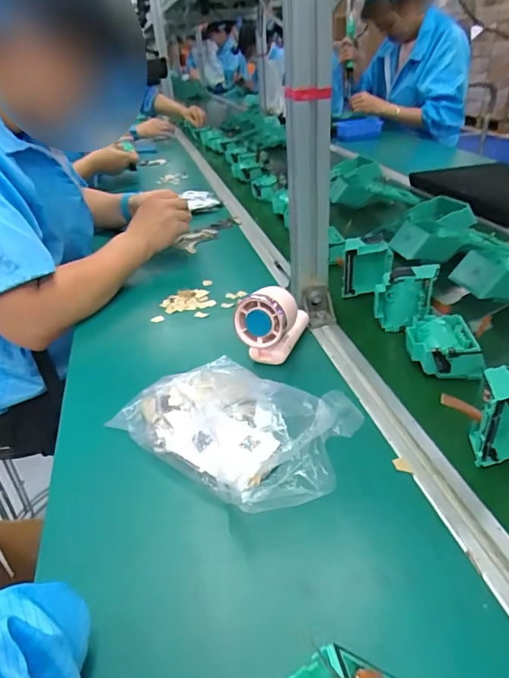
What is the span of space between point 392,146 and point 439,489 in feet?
5.792

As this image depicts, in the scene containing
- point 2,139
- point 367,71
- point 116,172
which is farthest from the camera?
point 367,71

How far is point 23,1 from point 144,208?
297 mm

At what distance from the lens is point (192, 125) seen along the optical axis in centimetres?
198.9

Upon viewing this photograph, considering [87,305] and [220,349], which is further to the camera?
[87,305]

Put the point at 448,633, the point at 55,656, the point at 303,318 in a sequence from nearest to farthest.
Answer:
the point at 55,656, the point at 448,633, the point at 303,318

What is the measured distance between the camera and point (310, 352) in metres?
0.572

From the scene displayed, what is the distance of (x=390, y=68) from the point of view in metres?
1.988

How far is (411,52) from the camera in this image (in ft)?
6.229

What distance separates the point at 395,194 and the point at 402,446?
2.496ft

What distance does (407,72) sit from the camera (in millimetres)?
1843

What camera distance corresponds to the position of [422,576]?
31.8 cm

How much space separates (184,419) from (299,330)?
19.7 centimetres

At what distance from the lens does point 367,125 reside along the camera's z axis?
1.666 meters

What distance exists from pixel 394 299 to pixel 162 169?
109.0 cm

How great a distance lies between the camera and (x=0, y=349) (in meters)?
0.755

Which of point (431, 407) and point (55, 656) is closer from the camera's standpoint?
point (55, 656)

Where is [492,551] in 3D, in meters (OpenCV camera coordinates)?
(0.165, 0.147, 0.321)

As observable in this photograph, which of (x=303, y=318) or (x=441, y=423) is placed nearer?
(x=441, y=423)

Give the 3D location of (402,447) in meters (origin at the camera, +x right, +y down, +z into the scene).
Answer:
(0.132, 0.097, 0.420)

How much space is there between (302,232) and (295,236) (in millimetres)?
11

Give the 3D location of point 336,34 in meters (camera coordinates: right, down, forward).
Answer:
(0.351, -1.290, 2.124)

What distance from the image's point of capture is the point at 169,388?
18.91 inches
